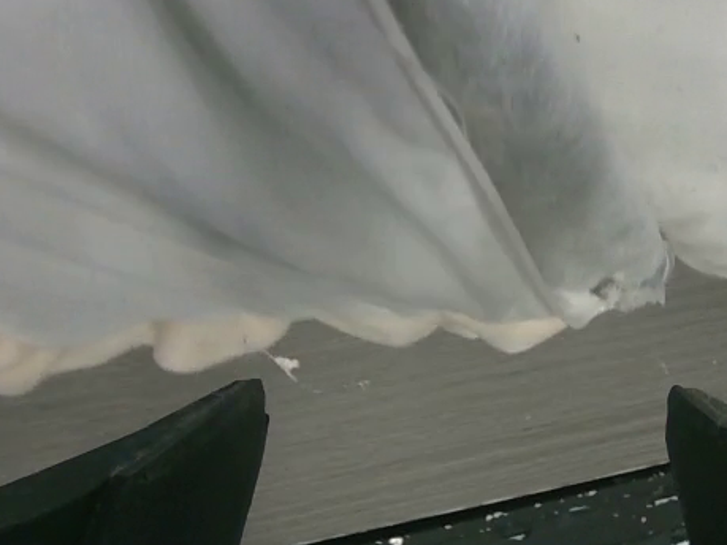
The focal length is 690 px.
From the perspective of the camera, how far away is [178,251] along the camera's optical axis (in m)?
0.196

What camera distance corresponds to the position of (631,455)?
1.211 feet

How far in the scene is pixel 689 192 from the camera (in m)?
0.182

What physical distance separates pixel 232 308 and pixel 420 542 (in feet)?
0.700

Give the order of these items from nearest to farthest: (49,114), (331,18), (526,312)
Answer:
(331,18) → (49,114) → (526,312)

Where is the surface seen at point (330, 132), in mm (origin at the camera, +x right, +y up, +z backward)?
(-7, 32, -165)

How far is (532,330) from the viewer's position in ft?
0.745

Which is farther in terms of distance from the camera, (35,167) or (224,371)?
(224,371)

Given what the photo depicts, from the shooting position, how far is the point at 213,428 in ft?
0.408

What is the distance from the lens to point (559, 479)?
367mm

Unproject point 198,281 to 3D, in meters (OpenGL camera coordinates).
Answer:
(-0.046, -0.003, -0.205)

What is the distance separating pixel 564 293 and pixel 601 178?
4.6cm

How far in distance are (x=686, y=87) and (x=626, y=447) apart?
0.865ft

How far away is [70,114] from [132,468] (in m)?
0.095

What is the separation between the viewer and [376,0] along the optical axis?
13.9 centimetres

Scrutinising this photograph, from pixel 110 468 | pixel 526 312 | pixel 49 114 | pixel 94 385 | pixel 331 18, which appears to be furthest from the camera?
pixel 94 385

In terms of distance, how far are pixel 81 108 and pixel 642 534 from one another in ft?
1.207

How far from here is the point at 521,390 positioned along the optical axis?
0.354 m

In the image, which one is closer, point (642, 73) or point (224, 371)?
point (642, 73)

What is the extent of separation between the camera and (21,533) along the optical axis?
75 millimetres

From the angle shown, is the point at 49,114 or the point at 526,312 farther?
the point at 526,312

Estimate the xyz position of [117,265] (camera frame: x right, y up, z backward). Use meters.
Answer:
(-0.066, 0.001, -0.200)

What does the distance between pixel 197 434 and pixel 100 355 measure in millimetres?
131
